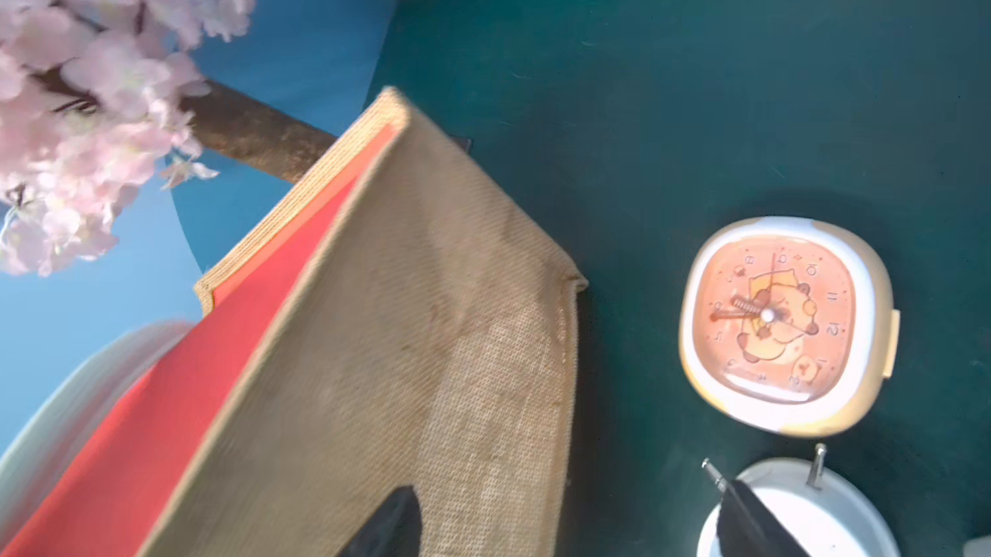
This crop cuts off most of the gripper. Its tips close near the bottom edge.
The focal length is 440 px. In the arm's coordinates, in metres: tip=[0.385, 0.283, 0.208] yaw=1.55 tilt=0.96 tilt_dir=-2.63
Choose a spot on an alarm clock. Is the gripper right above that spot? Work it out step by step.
Alarm clock: at (790, 317)
Where the gripper would land: (762, 475)
Gap right in the image ≈ 0.031 m
Gap up in the image ≈ 0.071 m
Image right, in the arm's axes = (cos(yaw), sin(yaw)) = (cos(1.55), sin(1.55)) = (0.021, 1.000)
Image up, in the arm's axes = (-sin(yaw), cos(yaw)) = (-1.000, 0.021)
Move = gap right × image right + gap up × image up = 0.031 × (0.021, 1.000) + 0.071 × (-1.000, 0.021) = (-0.070, 0.032) m
New position = tip + move = (0.385, 0.283) + (-0.070, 0.032) = (0.315, 0.315) m
Length of the move = √((-0.070)² + 0.032²) = 0.077 m
Lined up (within 0.02 m)? 0.077 ≥ 0.02, so no
